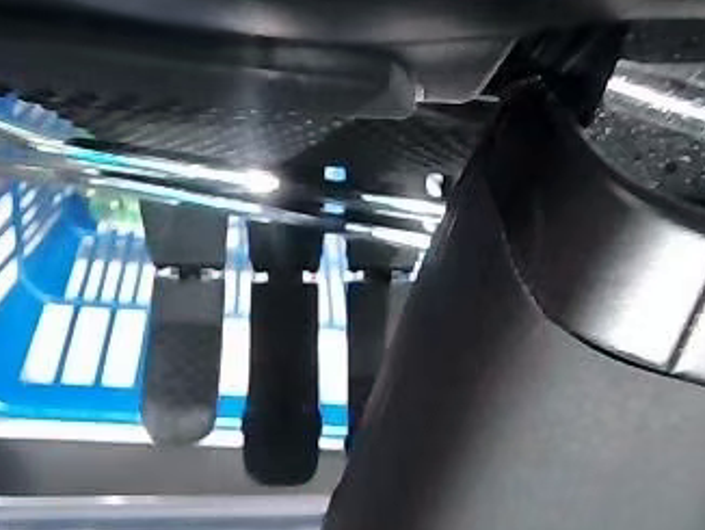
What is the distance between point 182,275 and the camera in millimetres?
159

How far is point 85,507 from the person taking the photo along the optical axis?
64.7 cm

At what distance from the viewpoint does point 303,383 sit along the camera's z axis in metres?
0.173

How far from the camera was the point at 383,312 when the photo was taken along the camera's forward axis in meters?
0.181

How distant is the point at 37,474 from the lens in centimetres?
68.3

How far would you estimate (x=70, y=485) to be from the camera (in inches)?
27.00
